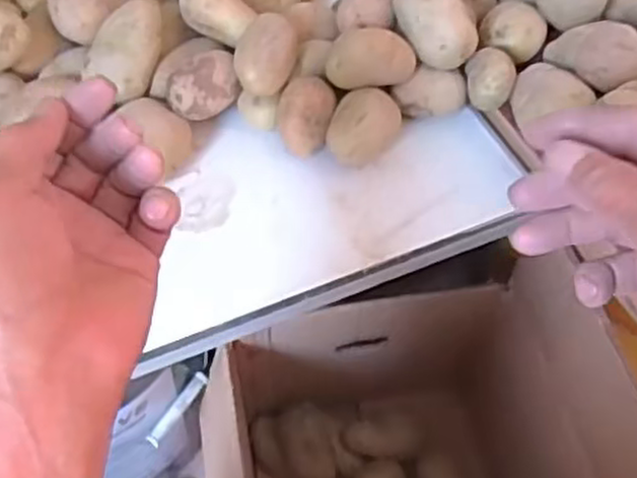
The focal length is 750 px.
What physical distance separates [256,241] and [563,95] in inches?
10.02

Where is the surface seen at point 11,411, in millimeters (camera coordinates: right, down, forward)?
(-104, 58, 254)

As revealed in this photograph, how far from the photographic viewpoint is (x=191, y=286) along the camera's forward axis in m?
0.53

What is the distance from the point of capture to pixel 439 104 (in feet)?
1.98

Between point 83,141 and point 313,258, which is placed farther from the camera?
point 313,258

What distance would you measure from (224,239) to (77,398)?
0.30 meters

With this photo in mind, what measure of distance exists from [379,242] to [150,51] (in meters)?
0.24

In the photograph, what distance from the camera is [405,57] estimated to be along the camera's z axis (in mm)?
575

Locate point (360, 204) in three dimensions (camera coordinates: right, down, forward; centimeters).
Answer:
(3.2, -2.7, 57.8)

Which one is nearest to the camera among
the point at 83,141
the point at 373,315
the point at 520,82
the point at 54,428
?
the point at 54,428

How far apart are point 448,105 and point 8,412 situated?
0.44 m

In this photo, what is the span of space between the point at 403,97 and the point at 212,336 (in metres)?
0.24

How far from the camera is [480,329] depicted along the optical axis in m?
0.76

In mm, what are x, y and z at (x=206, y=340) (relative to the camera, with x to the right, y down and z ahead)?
(-78, 70, 525)

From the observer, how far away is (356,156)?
55.9 centimetres

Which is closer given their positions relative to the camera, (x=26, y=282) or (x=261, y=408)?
(x=26, y=282)

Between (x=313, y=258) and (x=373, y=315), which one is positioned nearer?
(x=313, y=258)

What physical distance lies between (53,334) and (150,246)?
0.09 meters

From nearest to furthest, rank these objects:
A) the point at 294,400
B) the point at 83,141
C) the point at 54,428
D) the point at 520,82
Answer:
1. the point at 54,428
2. the point at 83,141
3. the point at 520,82
4. the point at 294,400

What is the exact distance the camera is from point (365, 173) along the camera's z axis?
0.59 meters

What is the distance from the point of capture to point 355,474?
2.677ft

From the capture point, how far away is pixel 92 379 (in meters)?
0.28

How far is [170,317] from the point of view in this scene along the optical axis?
0.52m
